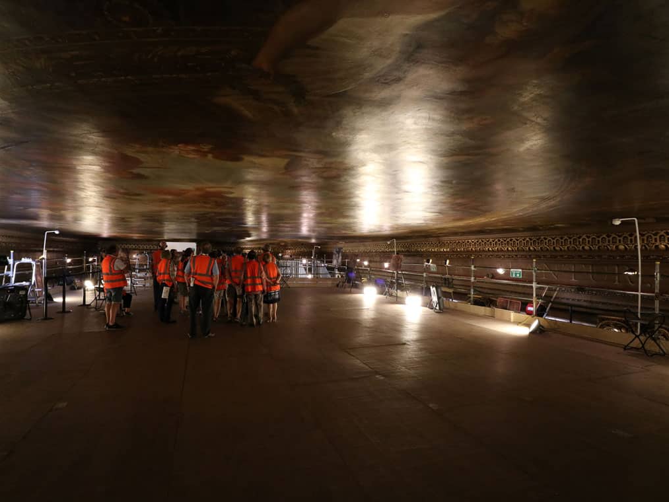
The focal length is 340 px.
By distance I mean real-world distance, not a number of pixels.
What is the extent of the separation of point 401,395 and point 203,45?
13.2ft

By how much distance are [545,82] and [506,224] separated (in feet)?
31.1

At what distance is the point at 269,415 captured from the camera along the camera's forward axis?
11.6 ft

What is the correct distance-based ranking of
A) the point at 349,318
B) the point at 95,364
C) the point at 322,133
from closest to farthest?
the point at 322,133 < the point at 95,364 < the point at 349,318

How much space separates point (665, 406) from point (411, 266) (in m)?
17.8

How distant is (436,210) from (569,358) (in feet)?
14.2

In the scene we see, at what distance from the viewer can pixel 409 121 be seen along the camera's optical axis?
3336 millimetres

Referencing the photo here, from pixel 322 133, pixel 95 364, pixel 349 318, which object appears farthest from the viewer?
pixel 349 318

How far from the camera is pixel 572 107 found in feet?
9.84

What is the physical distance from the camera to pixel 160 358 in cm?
539

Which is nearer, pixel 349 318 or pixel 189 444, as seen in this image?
pixel 189 444

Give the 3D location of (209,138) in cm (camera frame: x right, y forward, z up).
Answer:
(-137, 368, 122)

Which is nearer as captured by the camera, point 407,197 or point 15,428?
point 15,428

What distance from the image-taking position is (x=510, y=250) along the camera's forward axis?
14315 mm

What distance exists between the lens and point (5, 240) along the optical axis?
1492cm

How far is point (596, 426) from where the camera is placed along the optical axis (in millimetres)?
3521

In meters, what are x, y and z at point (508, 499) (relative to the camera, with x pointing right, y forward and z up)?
(1.20, 2.42, -1.72)

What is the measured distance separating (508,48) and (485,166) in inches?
113

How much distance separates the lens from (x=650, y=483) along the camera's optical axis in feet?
8.66

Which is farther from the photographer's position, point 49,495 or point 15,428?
point 15,428

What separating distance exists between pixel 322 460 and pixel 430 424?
4.14 feet

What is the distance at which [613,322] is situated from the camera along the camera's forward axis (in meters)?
10.2

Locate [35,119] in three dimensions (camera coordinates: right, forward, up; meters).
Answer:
(-2.75, 3.06, 1.20)
